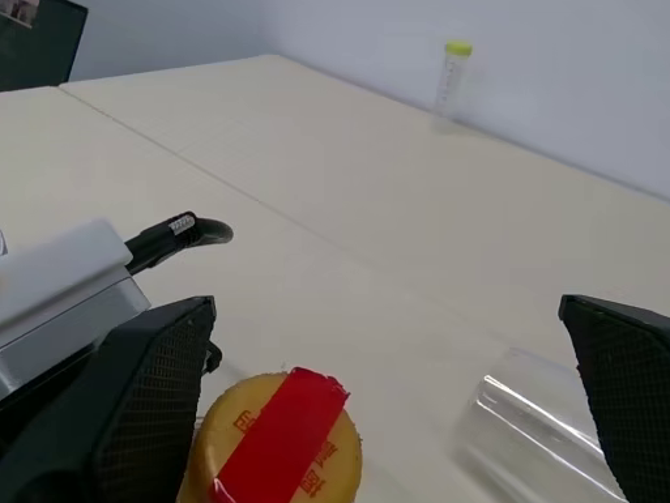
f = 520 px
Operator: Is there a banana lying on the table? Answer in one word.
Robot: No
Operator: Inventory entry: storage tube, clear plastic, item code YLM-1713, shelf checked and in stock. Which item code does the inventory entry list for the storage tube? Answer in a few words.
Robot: YLM-1713
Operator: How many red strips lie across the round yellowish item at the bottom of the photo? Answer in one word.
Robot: One
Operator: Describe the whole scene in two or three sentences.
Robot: A pale cream tabletop stretches back to a plain light wall, with a small clear tube with a yellow-green top standing near the wall. In the foreground, two dark textured gripper fingers frame a round yellowish item with a red strip across it, and a clear transparent object lies to the right. A white and grey device with a black part sticking out is at the left edge.
Operator: Is pixel (298, 69) less than 0.5 m out from the lens?
Robot: no
Operator: What is the depth value of the yellow cap at (274, 452) (m)? No need to be exact.
Robot: about 0.08 m
Operator: How far into the scene is pixel (422, 319), counting from the camera (m)? No need to be exact.
Robot: about 0.35 m
Operator: Depth to pixel (290, 501), please. I need it in m. No need to be exact.
Robot: about 0.08 m
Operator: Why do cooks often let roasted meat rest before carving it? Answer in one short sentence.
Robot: Resting helps the meat keep more of its juices when it is cut.
